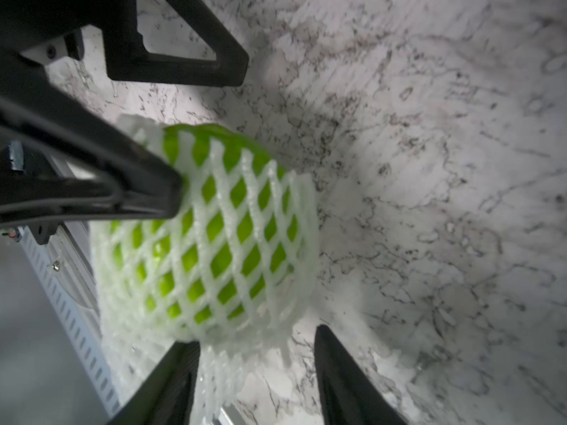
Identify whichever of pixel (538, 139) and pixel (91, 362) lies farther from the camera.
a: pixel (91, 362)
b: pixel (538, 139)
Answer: a
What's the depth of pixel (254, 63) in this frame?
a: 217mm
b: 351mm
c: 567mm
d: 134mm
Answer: d
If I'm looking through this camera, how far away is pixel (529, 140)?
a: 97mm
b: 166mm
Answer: a
